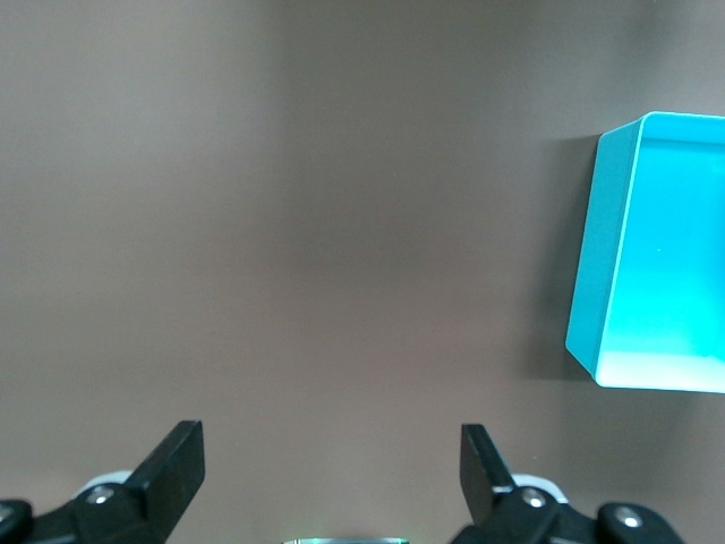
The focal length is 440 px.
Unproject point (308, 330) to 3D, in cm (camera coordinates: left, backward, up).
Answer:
(7.9, -61.4, -7.9)

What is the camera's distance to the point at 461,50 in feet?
1.793

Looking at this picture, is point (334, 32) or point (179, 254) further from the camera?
point (179, 254)

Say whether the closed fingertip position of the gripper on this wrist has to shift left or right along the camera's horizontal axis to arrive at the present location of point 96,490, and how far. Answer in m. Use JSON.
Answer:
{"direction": "left", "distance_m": 0.055}

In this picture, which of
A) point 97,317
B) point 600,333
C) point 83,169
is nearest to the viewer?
point 600,333

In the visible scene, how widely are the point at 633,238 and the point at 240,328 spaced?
1.837ft

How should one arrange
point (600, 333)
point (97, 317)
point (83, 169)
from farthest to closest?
point (97, 317)
point (83, 169)
point (600, 333)

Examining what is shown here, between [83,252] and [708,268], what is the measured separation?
864 mm

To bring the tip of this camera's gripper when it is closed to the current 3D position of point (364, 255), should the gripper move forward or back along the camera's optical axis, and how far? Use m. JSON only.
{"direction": "forward", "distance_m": 0.431}

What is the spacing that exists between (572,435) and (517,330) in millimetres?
195

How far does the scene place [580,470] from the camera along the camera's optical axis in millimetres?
671

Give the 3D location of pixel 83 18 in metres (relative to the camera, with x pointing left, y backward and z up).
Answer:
(0.343, -0.529, 0.310)

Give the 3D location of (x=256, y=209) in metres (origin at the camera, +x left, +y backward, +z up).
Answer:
(0.144, -0.579, 0.085)

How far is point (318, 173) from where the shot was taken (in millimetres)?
572

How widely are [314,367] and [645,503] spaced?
0.565 meters

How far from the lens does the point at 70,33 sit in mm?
531

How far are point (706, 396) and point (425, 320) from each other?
1.457 ft

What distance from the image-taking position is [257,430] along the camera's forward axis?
643 mm

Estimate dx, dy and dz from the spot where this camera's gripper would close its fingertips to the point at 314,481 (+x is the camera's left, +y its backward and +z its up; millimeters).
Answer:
(67, -499, -255)

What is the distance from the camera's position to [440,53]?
1.793 feet

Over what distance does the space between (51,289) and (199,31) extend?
15.60 inches

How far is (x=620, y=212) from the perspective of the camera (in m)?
0.503

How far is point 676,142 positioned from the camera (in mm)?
577

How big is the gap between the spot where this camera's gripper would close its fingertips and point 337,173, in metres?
0.452

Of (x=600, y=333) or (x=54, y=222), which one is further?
(x=54, y=222)

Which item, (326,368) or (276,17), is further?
(326,368)

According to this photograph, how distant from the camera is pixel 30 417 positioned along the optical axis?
2.071ft
